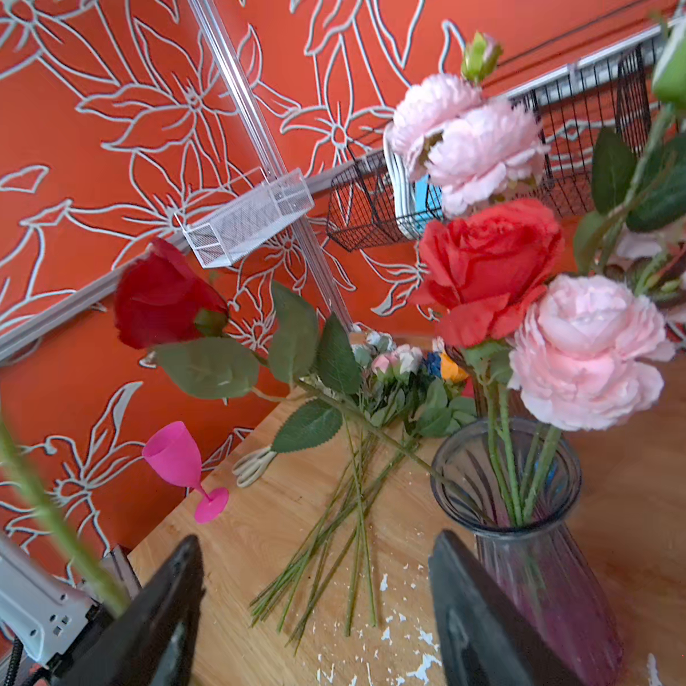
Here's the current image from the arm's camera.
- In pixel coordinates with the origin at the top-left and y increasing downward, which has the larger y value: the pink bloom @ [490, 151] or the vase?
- the vase
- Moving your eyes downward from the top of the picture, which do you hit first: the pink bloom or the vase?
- the pink bloom
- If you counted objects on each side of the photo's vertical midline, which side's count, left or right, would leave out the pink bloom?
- left
